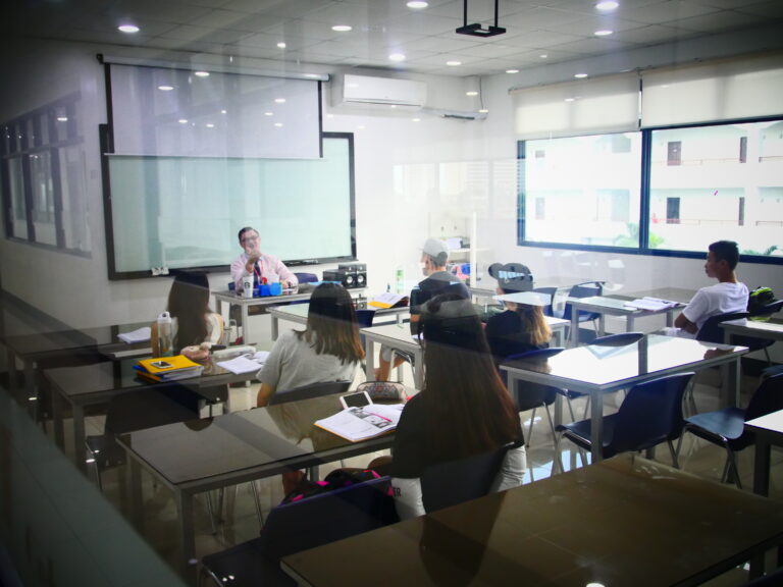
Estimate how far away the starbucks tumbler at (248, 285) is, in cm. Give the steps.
Opposite edges: (248, 273), (247, 298)
Real size across the line of sight ≈ 21.7 cm
Apparent size = √((248 - 247)² + (298 - 273)²) = 25 px
Focal length ≈ 770 px
Depth = focal length × real size / apparent size = 770 × 21.7 / 25 = 668.4 cm
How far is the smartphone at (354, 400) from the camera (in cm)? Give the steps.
Opposite edges: (340, 403), (369, 396)
Real size across the line of sight ≈ 12.5 cm
Apparent size = √((369 - 340)² + (403 - 396)²) = 30 px
Depth = focal length × real size / apparent size = 770 × 12.5 / 30 = 320.8 cm
